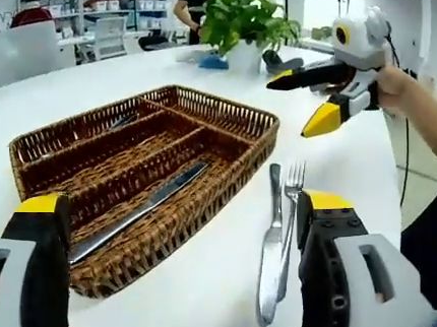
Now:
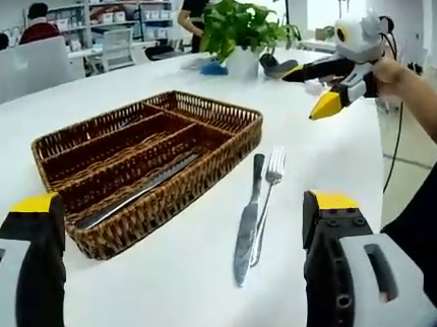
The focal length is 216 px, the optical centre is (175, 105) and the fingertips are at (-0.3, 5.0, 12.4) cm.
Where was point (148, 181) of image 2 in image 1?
[149, 196]
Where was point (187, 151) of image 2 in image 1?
[193, 159]
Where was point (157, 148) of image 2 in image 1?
[159, 157]
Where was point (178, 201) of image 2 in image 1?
[189, 225]
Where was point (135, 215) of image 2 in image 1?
[138, 250]
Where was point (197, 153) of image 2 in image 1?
[206, 162]
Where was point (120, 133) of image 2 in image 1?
[114, 135]
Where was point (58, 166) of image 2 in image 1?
[40, 173]
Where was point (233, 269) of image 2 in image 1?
[257, 303]
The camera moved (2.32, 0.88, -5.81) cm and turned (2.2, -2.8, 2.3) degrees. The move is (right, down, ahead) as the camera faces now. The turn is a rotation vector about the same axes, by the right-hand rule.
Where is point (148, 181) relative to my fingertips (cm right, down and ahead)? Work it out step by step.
In image 1: (149, 196)
Lens distortion: too large to triangulate
Depth ≈ 28.6 cm
Right of the camera ≈ -3.8 cm
Down from the camera ≈ 10.6 cm
From the fingertips = (right, down, depth) - fingertips = (-3.8, 10.6, 28.6) - (-0.3, 5.0, 12.4) = (-3.5, 5.6, 16.2) cm
Is that point where the fingertips would close? no
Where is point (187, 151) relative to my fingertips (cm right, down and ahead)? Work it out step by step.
In image 1: (193, 159)
Lens distortion: small
Corrected for the turn = (193, 159) rotated by (-2.2, 2.8, -2.3) degrees = (206, 167)
Disparity in x = 206 - 187 = 19 px
Pixels from centre = 206 - 175 = 31 px
Depth = (focal length * move right - pixels from centre * move ahead) / disparity = (216 * 2.32 - 31 * (-5.81)) / 19 = (501.12 - (-180.11)) / 19 = 681.23 / 19 = 35.9 cm
Right of the camera ≈ 2.0 cm
Down from the camera ≈ 7.8 cm
From the fingertips = (right, down, depth) - fingertips = (2.0, 7.8, 35.9) - (-0.3, 5.0, 12.4) = (2.3, 2.8, 23.5) cm
Is that point where the fingertips would close? no
